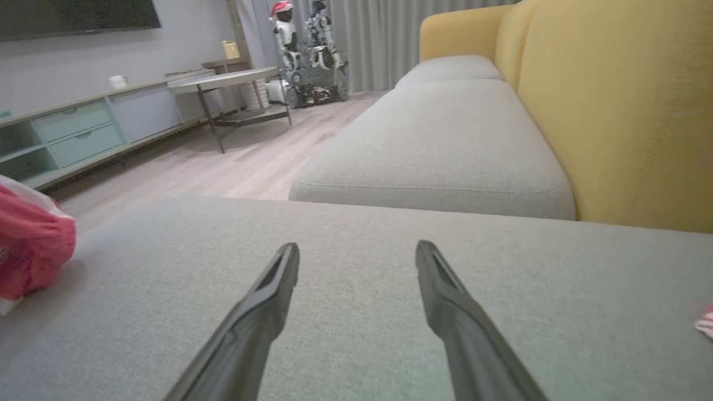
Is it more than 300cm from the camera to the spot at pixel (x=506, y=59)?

no

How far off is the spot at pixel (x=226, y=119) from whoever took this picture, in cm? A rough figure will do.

273cm

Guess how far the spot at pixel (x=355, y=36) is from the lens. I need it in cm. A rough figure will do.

347cm

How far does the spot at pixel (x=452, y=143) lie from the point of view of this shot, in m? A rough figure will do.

0.62m

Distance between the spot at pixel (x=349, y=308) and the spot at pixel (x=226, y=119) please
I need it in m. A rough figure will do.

2.88m

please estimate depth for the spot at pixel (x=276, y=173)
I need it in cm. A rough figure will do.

162cm

